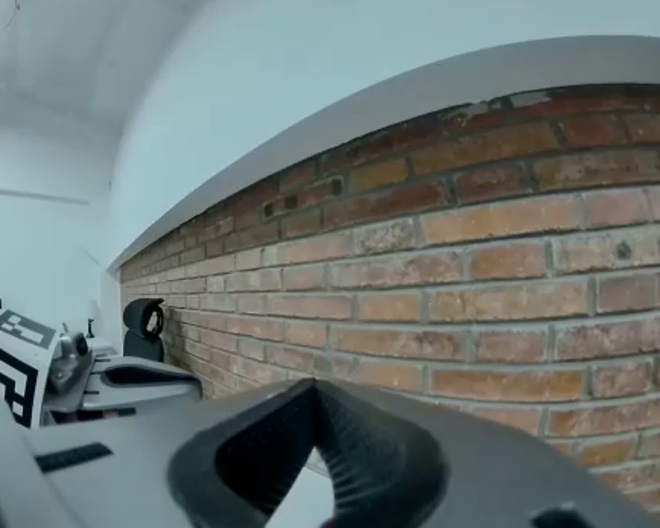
How far does the camera sit from point (x=504, y=122)?
a. 54 cm
b. 26 cm
c. 110 cm
b.
distance from point (x=234, y=69) to point (x=504, y=122)?
a. 55 cm
b. 33 cm
a.
how far is point (x=303, y=151) from point (x=449, y=168) in real life
a. 25 cm
b. 43 cm
c. 14 cm
a.
From the viewpoint of this shot, is point (x=449, y=168) under 44 cm away?
a. Yes
b. No
a.
Range to point (x=485, y=227)?
a. 28 cm
b. 17 cm
c. 47 cm
d. 10 cm
a.
